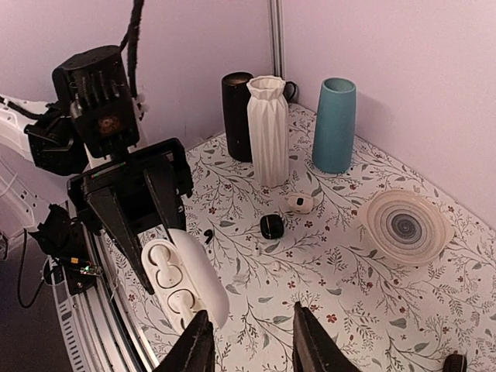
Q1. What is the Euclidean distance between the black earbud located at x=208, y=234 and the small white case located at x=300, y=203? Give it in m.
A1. 0.198

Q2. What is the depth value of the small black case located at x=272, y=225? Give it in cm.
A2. 50.1

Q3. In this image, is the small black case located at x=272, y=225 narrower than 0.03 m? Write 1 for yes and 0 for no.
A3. 0

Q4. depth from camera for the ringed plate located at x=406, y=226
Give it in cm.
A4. 47.3

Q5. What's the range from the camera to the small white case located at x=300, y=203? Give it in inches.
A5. 21.1

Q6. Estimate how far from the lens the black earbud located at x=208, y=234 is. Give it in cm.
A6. 52.3

